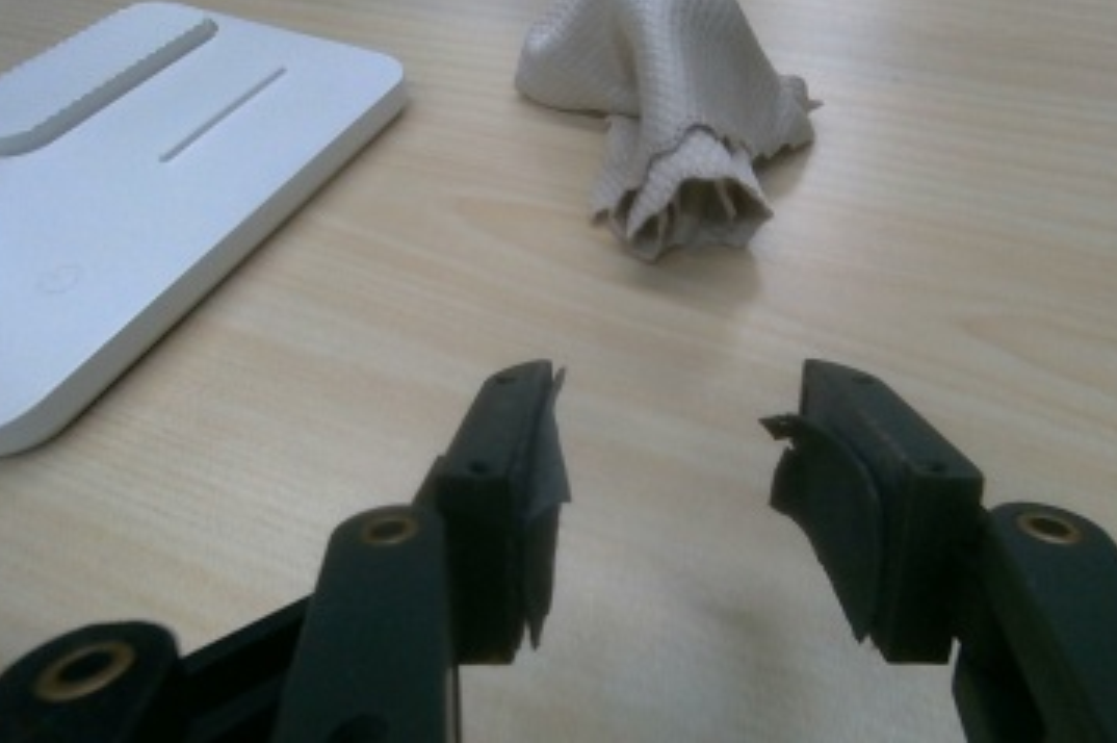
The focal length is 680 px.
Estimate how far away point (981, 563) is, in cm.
6.8
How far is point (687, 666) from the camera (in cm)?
12.4
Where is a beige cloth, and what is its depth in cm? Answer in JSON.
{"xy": [650, 60], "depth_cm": 17.1}
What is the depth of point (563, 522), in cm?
14.2
